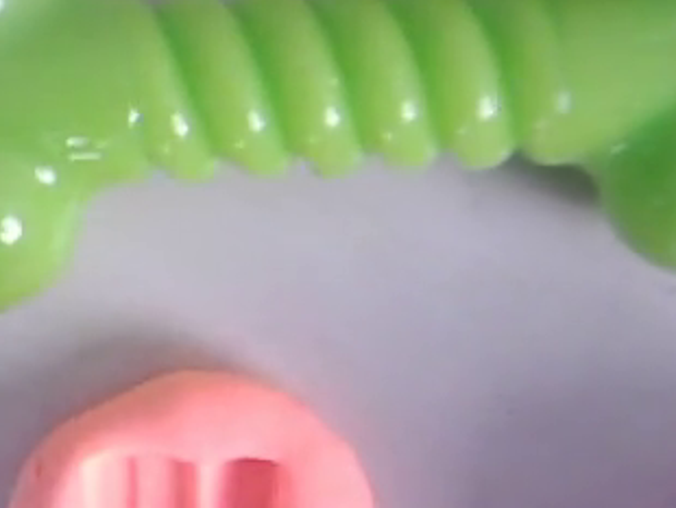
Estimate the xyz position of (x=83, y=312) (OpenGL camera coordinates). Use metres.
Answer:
(-0.039, -0.009, -0.163)

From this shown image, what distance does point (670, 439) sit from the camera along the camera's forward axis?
0.570 feet

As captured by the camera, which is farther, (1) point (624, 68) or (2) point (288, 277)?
(2) point (288, 277)

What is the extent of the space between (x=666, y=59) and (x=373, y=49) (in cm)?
3.6

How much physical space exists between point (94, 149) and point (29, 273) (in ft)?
0.064

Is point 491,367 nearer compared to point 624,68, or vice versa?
point 624,68

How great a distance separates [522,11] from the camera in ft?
0.455

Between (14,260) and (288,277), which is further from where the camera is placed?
(288,277)

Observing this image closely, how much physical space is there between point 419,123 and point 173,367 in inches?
2.16

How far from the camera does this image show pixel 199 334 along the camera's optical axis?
0.165 m

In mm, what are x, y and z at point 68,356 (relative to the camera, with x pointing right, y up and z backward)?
(-42, -16, -164)

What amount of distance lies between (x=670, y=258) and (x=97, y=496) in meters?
0.086

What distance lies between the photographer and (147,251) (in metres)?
0.163

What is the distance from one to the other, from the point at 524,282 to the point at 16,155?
0.079m

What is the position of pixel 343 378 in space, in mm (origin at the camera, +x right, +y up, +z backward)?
(1, -19, -168)

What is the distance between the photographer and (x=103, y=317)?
6.43 inches

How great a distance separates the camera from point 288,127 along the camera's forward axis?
141 millimetres

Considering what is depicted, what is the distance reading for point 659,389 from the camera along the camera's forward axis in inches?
6.79

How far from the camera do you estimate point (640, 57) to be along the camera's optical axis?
0.139 m

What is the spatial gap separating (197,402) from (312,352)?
0.073ft

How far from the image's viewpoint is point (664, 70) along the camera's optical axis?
140mm
